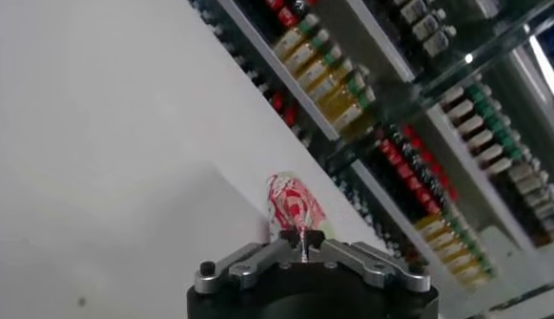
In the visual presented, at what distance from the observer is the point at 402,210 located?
137.2 cm

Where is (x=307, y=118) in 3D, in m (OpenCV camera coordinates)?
(0.142, -0.187, 1.458)

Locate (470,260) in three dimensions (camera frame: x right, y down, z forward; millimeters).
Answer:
(870, 451, 1390)

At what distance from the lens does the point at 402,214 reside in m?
1.331

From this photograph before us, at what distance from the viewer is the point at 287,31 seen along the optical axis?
3.839 ft

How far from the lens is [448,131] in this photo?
47.62 inches

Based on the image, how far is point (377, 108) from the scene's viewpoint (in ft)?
4.006

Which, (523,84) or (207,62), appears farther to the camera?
(523,84)

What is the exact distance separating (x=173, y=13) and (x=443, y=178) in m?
1.266

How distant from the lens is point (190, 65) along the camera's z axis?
38.3 cm

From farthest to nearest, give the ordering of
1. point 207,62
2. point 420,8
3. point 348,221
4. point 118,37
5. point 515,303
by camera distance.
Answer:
point 515,303
point 420,8
point 348,221
point 207,62
point 118,37

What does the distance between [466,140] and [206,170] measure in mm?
1283

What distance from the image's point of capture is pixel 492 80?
4.551ft

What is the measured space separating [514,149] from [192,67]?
4.479ft

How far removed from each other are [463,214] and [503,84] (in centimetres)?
72.2

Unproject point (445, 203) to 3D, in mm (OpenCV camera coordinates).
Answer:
(720, 189, 1323)

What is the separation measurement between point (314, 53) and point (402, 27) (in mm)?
339

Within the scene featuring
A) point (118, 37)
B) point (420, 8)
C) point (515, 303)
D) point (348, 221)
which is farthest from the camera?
point (515, 303)

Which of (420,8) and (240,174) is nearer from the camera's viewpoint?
(240,174)

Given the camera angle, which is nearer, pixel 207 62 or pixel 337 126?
pixel 207 62

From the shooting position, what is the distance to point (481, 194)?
5.312ft

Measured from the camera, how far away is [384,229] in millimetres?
1566

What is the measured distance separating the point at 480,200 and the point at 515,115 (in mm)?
474
